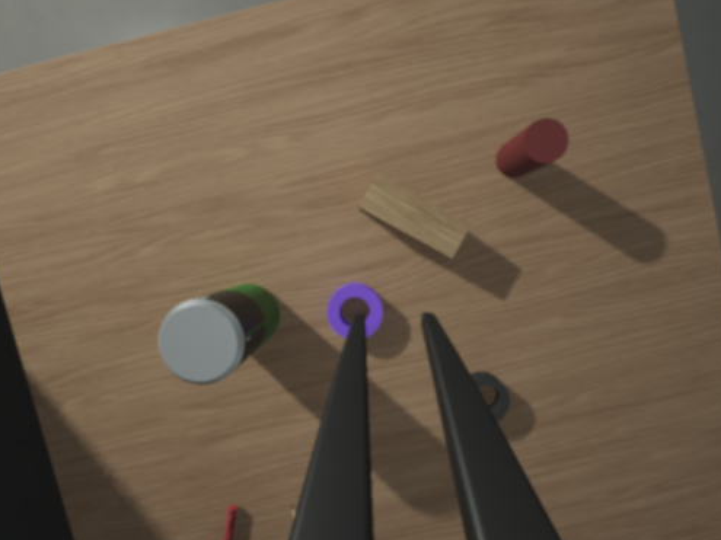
1. What's the length of the vector from the cylinder at pixel (532, 147) to the can at pixel (217, 332)? Give it in centimetres. Return JSON.
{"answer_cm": 30}
2. How far from the camera would you say the can at pixel (217, 332) is? Give it in centimetres. Return JSON.
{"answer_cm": 28}
3. Which lies at the greater depth: the cylinder at pixel (532, 147) or pixel (627, 53)? Return JSON.
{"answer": "pixel (627, 53)"}
4. Let me check the distance from pixel (417, 406) to the bolt at pixel (229, 531). Give it in centimetres. Return JSON.
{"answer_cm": 24}
5. Q: distance between pixel (156, 233) and pixel (125, 300)? Give it in centimetres. Return JSON.
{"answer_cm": 8}
6. Need depth of the bolt at pixel (229, 531) from the camera. Give it in centimetres. Return JSON.
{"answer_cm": 41}
7. How far does pixel (156, 233) lie from the point of view of this shot? Give it in centimetres. Return JSON.
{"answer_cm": 40}
